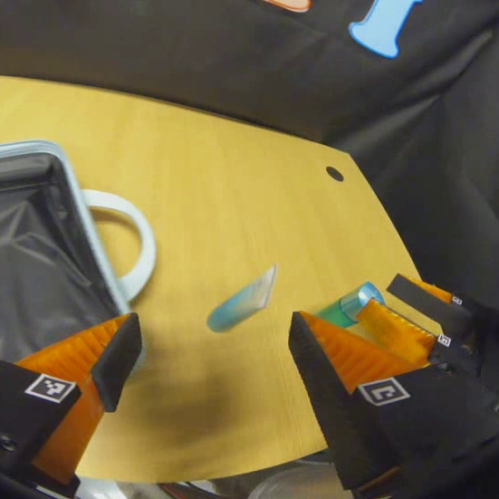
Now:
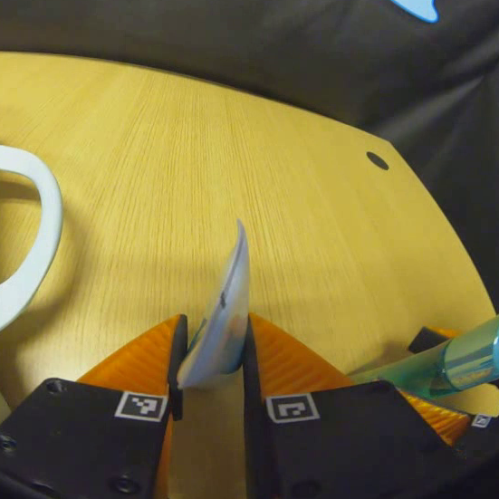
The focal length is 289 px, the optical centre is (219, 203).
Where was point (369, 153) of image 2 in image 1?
[328, 168]
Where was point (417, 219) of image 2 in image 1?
[362, 220]
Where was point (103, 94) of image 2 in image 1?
[129, 130]
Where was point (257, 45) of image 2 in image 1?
[244, 83]
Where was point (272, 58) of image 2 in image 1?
[255, 93]
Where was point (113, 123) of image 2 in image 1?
[144, 158]
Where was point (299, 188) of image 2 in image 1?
[272, 202]
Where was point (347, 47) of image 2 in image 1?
[316, 82]
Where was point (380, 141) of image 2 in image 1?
[340, 154]
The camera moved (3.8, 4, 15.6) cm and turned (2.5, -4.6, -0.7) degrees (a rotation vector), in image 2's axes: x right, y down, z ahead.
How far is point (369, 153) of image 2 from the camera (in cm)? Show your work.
In image 1: (328, 168)
Lens distortion: too large to triangulate
Depth by eye ≈ 49.4 cm
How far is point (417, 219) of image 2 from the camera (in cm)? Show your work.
In image 1: (362, 220)
Lens distortion: too large to triangulate
Depth by eye ≈ 37.4 cm
